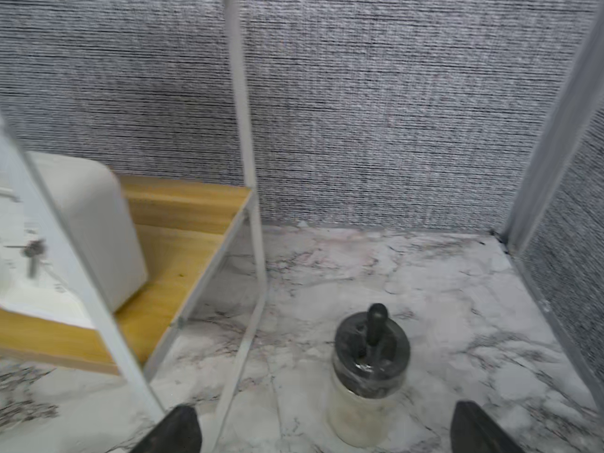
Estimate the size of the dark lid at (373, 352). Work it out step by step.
Actual size: about 6.3 cm
Endpoints: (336, 373), (405, 335)
Size in the image = sqrt((405 - 336)^2 + (373 - 335)^2) = 79 px
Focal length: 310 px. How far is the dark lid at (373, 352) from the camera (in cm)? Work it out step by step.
Depth = focal length * actual size / size in the image = 310 * 6.3 / 79 = 24.7 cm
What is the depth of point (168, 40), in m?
0.442
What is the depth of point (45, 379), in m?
0.342
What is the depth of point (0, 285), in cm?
19.5
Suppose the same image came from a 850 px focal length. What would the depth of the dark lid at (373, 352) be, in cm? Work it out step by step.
Depth = focal length * actual size / size in the image = 850 * 6.3 / 79 = 67.8 cm
